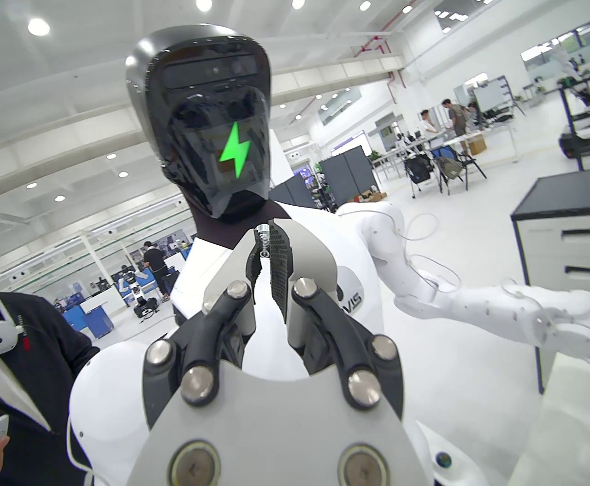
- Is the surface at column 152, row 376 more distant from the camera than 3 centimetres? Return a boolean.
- True
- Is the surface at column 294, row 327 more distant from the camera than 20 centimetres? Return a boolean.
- False
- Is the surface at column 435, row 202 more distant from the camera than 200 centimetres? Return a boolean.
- True
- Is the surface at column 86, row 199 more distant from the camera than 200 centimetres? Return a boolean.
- True
